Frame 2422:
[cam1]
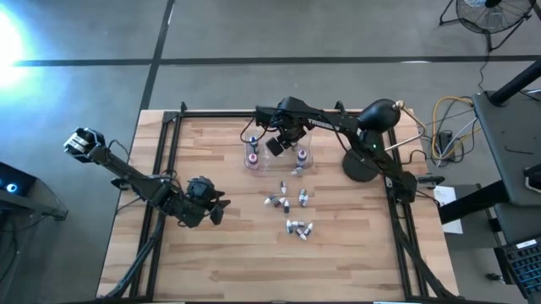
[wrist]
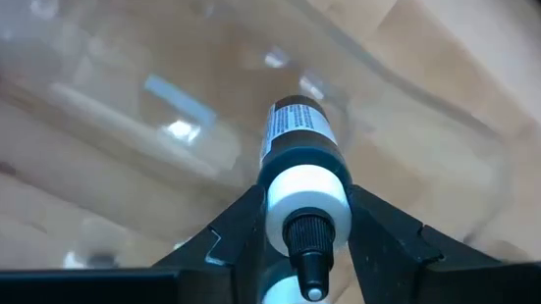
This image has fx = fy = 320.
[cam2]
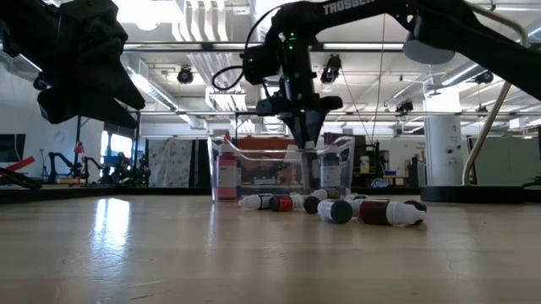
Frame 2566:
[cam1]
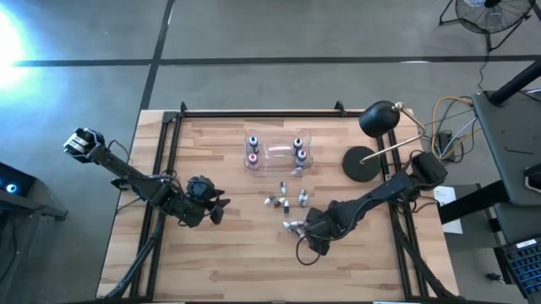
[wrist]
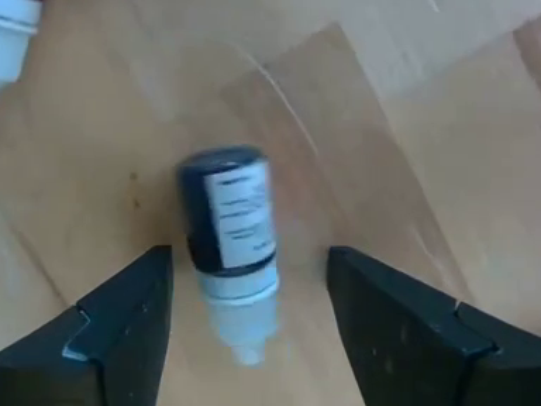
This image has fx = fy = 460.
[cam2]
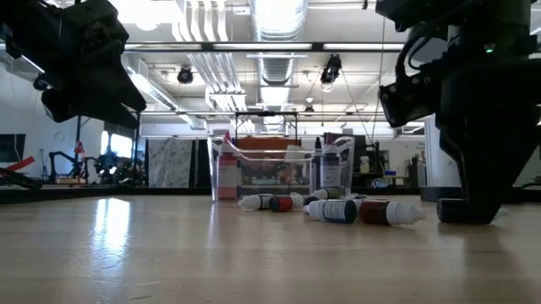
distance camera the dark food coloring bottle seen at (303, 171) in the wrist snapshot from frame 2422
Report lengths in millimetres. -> 97 millimeters
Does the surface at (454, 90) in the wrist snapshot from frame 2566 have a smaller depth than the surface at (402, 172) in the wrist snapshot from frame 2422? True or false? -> true
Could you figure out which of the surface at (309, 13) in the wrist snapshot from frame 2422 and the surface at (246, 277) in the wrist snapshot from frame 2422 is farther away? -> the surface at (309, 13) in the wrist snapshot from frame 2422
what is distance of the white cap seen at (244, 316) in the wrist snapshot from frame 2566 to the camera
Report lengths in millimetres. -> 101 millimeters
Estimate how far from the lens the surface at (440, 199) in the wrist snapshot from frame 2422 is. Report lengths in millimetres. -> 249 millimeters
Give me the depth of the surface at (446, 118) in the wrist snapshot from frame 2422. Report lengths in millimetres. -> 228 millimeters
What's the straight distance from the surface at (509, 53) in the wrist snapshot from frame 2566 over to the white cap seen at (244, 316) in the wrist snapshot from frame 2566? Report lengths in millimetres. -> 80 millimeters
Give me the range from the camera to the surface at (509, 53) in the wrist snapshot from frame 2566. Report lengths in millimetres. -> 102 millimeters
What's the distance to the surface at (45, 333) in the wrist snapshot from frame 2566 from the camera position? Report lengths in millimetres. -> 64 millimeters
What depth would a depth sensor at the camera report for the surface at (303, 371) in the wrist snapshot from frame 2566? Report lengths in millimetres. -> 120 millimeters
